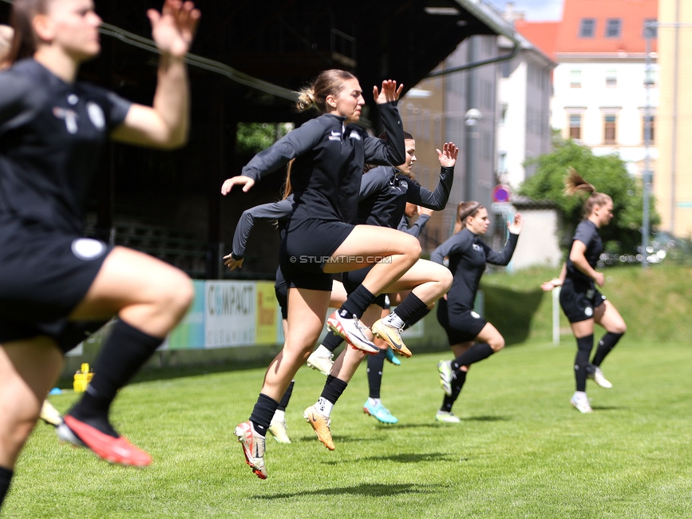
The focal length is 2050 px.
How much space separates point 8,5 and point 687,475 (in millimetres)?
17530

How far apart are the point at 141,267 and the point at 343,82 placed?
5.38 m

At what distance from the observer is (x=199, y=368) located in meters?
35.2

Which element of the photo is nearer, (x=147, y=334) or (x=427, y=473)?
(x=147, y=334)

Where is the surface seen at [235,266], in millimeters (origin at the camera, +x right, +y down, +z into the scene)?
(-797, 49, 14733)

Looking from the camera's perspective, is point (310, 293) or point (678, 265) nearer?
point (310, 293)

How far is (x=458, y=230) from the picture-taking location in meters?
20.5

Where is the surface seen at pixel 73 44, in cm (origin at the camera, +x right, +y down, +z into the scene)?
(-89, -70, 671)

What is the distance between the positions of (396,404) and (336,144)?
42.4 ft

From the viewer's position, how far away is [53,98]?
6603 mm

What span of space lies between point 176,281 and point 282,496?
16.9ft

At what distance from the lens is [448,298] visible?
19908 millimetres

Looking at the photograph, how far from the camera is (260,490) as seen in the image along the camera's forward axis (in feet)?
39.4

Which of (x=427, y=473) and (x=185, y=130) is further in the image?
(x=427, y=473)

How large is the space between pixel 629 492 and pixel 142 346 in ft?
19.2

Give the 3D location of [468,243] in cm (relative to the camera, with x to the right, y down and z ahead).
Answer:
(119, -16, 1980)

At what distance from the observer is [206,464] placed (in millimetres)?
13990

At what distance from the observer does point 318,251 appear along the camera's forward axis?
11.0 metres

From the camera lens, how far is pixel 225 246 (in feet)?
168

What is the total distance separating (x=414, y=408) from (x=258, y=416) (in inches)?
457

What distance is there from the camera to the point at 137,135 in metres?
7.01

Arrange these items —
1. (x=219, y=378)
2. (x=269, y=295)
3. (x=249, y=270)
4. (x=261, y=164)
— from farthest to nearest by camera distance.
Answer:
(x=249, y=270), (x=269, y=295), (x=219, y=378), (x=261, y=164)

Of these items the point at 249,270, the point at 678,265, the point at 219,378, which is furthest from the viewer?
the point at 678,265
